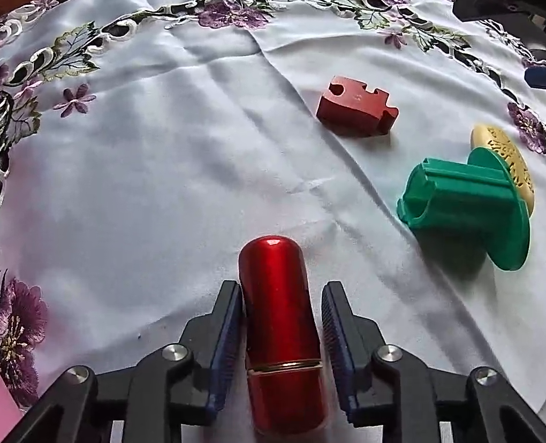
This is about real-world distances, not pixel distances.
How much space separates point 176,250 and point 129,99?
0.344 ft

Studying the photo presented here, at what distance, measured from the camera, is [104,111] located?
17.0cm

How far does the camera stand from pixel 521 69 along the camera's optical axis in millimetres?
290

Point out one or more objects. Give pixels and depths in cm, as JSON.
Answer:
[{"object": "red tube", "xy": [283, 338], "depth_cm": 10.4}]

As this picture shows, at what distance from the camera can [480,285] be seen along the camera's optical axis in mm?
144

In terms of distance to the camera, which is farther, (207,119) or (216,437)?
(207,119)

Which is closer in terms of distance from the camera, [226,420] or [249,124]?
[226,420]

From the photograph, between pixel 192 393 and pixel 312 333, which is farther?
pixel 312 333

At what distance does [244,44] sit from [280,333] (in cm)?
20.4

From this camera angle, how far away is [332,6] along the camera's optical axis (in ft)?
0.875

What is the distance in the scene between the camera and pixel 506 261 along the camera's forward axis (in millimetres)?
135

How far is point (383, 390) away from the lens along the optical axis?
7.0cm

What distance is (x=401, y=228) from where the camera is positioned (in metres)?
0.156

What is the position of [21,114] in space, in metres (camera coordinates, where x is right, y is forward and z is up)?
(-0.172, 0.167, 0.070)

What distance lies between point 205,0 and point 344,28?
13.0cm

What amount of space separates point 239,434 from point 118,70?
0.719 feet

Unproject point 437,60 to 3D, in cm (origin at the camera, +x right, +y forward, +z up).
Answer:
(15.4, 25.3, 14.9)

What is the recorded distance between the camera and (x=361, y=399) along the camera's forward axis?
0.225 feet
